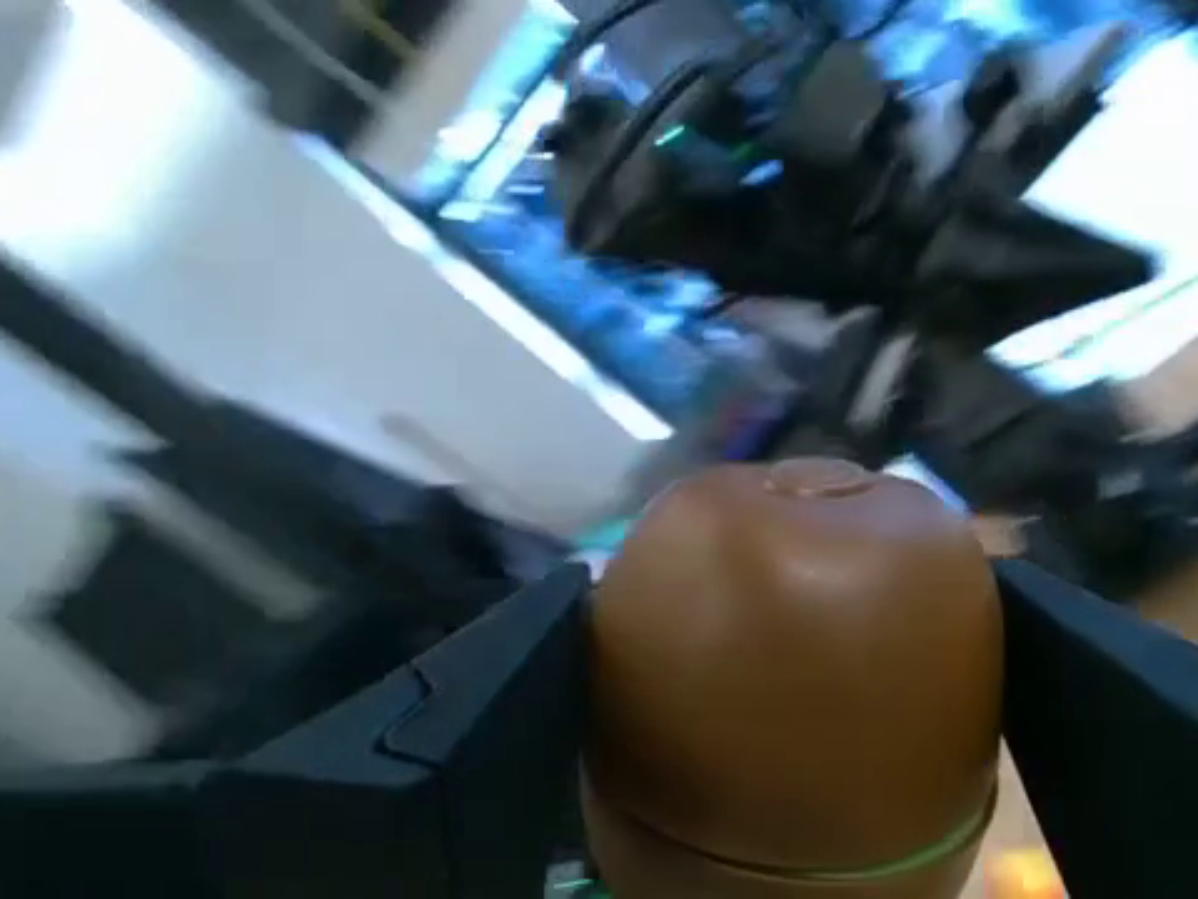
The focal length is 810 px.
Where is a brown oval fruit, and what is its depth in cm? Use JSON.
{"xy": [792, 635], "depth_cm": 8.1}
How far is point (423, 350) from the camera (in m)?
3.36
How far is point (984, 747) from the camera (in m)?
0.09
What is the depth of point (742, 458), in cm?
98.3
